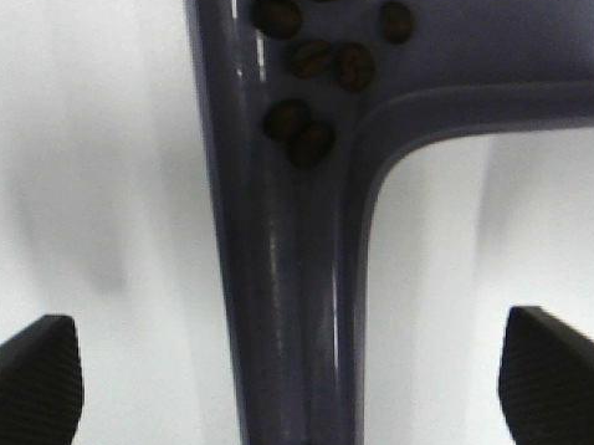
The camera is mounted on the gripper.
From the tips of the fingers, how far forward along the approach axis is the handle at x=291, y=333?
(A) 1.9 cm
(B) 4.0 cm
B
